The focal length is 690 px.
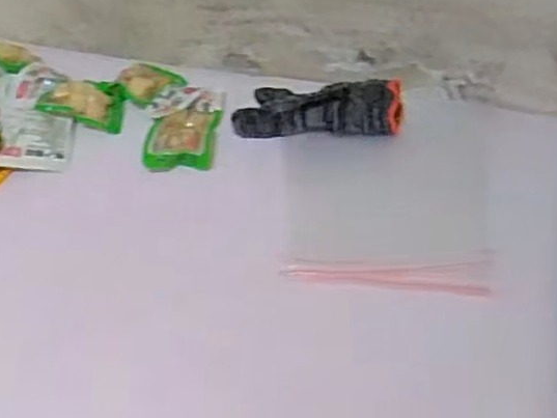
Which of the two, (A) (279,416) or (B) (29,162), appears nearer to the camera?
(A) (279,416)

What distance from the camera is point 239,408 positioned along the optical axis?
525mm

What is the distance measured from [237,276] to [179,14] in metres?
0.36

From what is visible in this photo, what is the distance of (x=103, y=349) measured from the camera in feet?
1.88

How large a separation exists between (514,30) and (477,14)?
0.134ft

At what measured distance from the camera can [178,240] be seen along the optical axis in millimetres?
638

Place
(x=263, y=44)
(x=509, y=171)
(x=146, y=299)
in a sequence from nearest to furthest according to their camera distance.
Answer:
1. (x=146, y=299)
2. (x=509, y=171)
3. (x=263, y=44)

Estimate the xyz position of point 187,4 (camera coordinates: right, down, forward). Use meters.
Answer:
(-0.105, -0.233, 0.795)

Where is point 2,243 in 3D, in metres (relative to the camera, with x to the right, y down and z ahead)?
(-0.266, 0.033, 0.652)

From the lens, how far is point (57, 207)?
679mm

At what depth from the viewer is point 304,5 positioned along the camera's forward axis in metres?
0.75

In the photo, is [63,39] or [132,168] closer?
[132,168]

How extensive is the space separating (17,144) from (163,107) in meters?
0.16

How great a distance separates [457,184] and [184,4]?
0.37 m

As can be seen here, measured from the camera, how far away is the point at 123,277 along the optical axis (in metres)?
0.61

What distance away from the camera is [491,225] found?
0.65 metres

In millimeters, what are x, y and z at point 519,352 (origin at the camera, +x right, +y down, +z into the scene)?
(188, 113, 554)

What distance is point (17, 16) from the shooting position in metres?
0.93

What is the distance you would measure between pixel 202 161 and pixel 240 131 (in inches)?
2.26

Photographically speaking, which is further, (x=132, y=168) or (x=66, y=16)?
(x=66, y=16)

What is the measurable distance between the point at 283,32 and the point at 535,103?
0.914ft

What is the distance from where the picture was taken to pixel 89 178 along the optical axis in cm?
70.1

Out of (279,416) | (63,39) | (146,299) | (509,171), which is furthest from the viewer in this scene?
(63,39)
